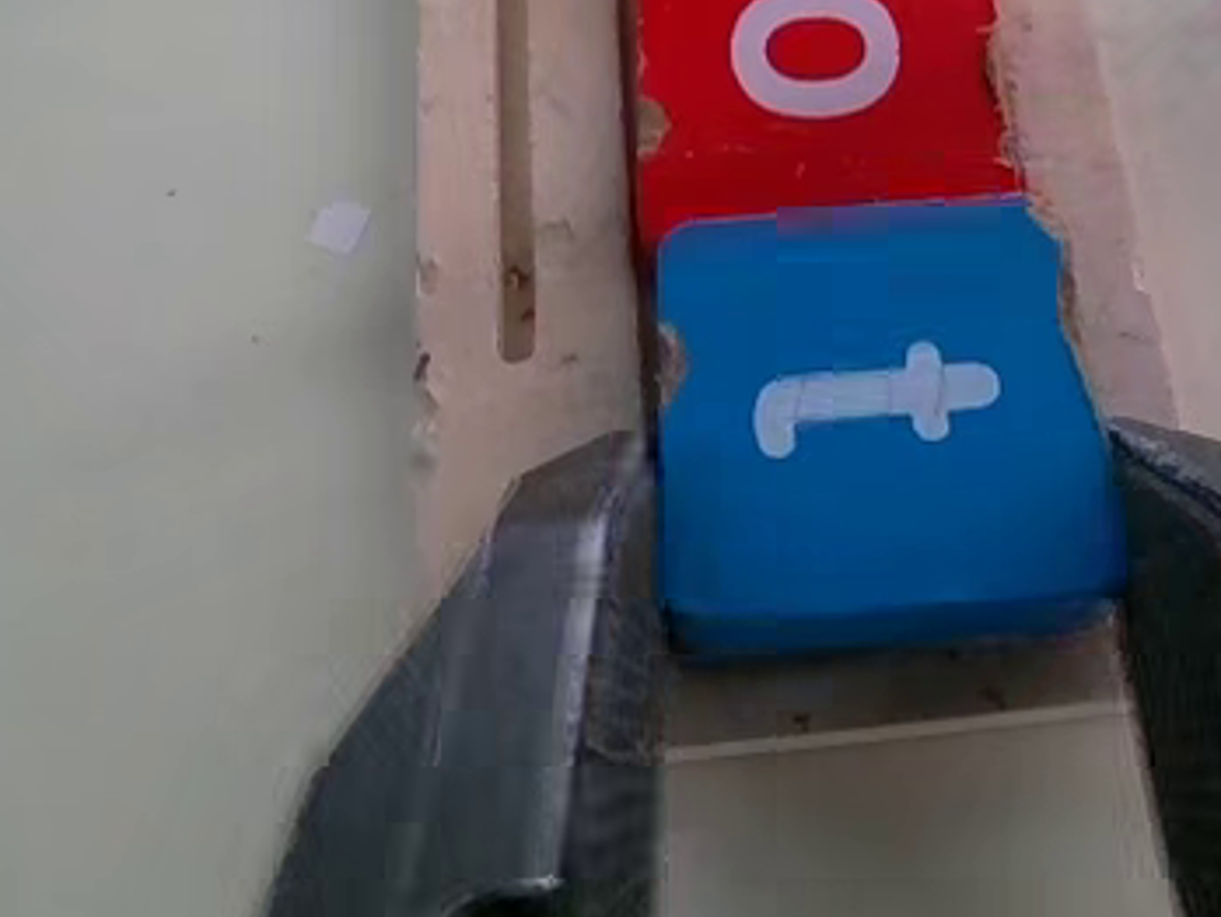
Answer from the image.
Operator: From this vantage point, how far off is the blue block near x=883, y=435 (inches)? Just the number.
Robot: 3.7
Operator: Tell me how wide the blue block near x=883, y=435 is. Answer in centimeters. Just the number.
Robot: 3.0
